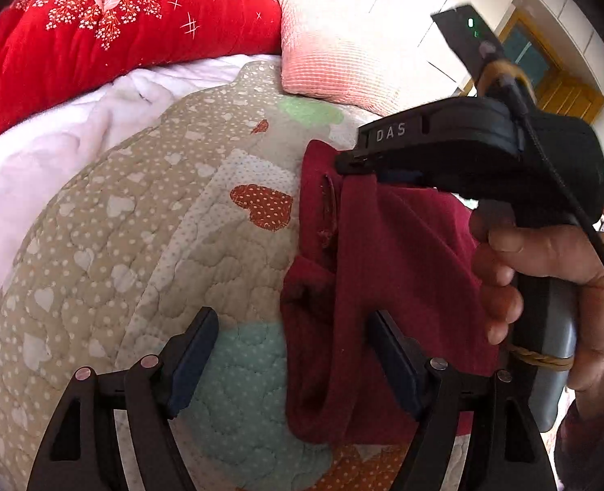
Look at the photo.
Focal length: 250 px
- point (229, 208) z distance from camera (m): 0.16
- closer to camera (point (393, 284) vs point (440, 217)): point (393, 284)
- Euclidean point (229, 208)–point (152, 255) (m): 0.06
